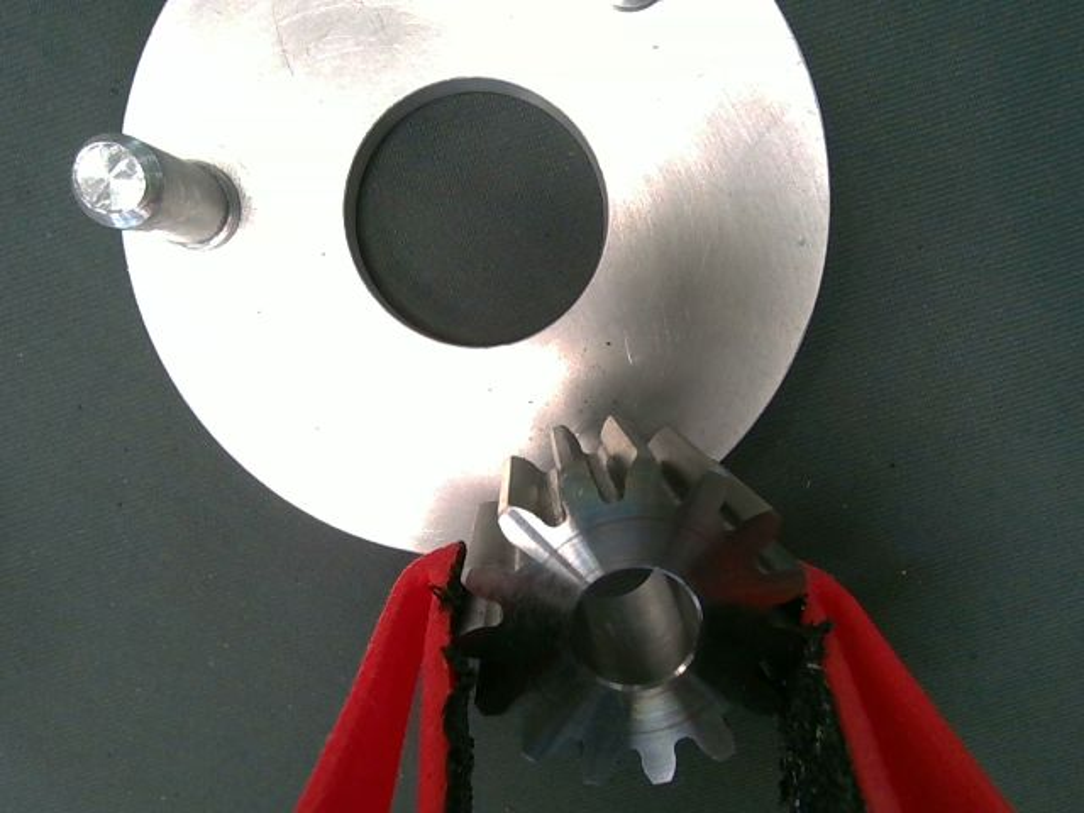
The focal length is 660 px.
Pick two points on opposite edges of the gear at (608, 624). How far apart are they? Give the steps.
Actual size ≈ 4.3 cm
Endpoints: (554, 750), (688, 443)
Size in pixels = sqrt((688 - 554)^2 + (750 - 443)^2) = 335 px
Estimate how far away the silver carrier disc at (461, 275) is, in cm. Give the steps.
Actual size ≈ 13.2 cm
Endpoints: (131, 275), (820, 275)
Size in pixels = 820 - 131 = 689 px
Distance from the camera = focal length * actual size / size in pixels = 660 * 13.2 / 689 = 12.6 cm
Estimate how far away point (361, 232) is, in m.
0.129
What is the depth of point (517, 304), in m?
0.132
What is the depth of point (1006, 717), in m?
0.150
